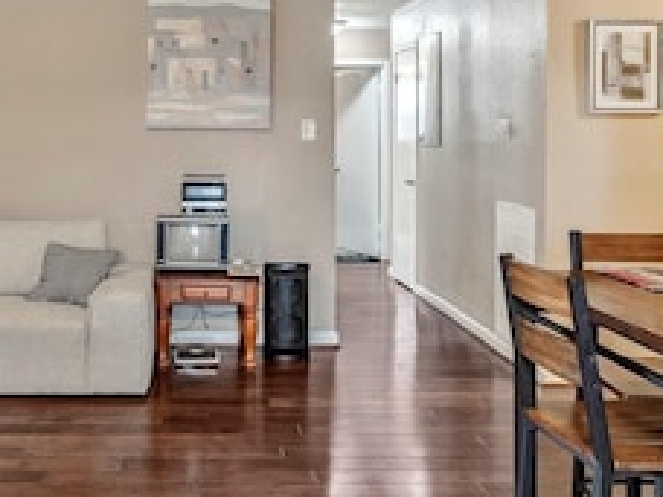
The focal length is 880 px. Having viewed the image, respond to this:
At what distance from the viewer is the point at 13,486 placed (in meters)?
3.24

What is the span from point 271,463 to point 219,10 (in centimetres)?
275

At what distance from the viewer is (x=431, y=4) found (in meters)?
6.64

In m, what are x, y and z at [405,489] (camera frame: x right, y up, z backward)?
(0.24, -0.86, -3.47)

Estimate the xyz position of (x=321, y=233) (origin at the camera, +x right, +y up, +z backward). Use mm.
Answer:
(-91, 109, -5518)

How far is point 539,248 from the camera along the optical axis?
4849 millimetres

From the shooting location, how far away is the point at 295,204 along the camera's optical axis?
5.46 metres

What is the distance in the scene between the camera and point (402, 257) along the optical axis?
7864mm

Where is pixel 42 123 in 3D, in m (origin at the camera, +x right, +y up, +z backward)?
(-1.76, 0.75, -5.08)

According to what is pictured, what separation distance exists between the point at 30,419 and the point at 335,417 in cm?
139

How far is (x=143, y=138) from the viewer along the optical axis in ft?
17.1

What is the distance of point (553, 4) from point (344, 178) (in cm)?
477

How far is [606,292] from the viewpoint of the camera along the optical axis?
8.48 feet

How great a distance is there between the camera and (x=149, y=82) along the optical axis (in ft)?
16.9

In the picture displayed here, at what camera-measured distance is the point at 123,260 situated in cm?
519

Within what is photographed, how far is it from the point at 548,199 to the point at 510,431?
1.29 meters

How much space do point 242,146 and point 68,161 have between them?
3.50ft

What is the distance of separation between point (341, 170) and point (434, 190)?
271 cm
